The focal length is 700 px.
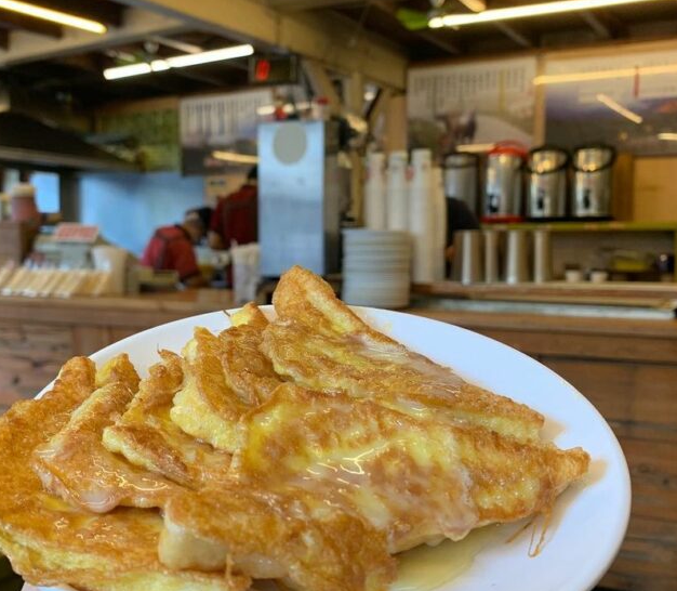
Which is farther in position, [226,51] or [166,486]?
[226,51]

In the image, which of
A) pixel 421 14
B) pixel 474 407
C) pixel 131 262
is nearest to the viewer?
pixel 474 407

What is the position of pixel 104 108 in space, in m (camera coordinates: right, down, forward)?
(-3.09, -2.46, 9.06)

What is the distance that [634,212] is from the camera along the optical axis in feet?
20.4

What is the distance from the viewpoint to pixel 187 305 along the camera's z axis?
9.92 feet

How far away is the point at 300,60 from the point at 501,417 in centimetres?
449

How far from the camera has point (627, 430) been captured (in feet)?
8.12

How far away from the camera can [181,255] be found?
534 cm

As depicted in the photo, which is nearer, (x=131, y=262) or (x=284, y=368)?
(x=284, y=368)

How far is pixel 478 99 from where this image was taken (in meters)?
6.63

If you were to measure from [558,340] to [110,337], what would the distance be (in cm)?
193

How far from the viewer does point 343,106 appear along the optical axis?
549 centimetres

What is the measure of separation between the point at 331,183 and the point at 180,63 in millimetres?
3208

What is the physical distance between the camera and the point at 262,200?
3365mm

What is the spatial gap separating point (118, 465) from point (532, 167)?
5663 mm

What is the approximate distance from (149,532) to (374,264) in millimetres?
2098

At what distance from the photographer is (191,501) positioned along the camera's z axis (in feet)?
1.74

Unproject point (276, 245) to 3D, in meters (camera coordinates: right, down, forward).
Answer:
(-0.29, -0.24, 3.27)

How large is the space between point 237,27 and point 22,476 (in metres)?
4.11

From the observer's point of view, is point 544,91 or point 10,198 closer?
point 10,198

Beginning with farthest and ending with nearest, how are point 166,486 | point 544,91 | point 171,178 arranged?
point 171,178, point 544,91, point 166,486

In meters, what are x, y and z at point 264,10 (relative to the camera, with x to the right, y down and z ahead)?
(-0.49, -1.87, 4.55)

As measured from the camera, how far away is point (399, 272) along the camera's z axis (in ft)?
8.93
